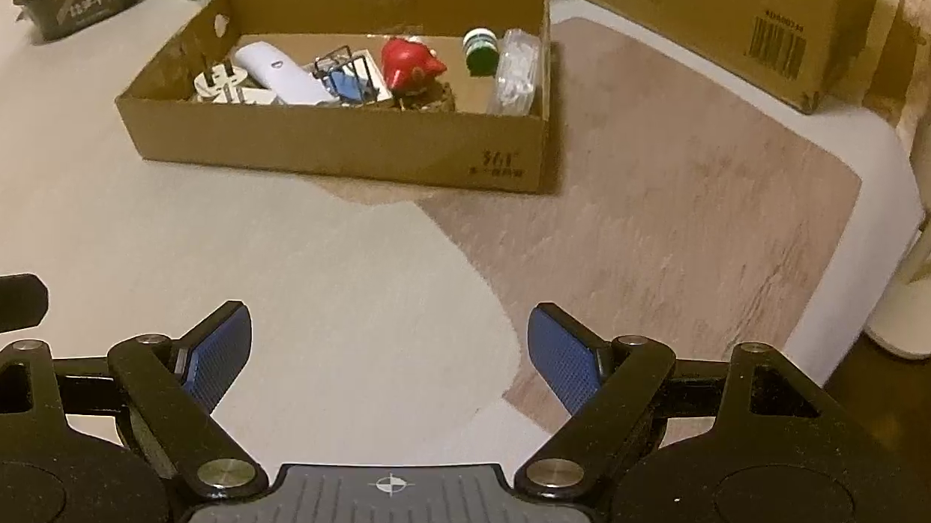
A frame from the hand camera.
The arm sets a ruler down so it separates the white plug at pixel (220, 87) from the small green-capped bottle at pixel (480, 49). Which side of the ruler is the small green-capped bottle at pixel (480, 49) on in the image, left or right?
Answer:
right
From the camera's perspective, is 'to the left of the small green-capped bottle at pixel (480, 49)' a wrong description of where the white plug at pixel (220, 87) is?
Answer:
no
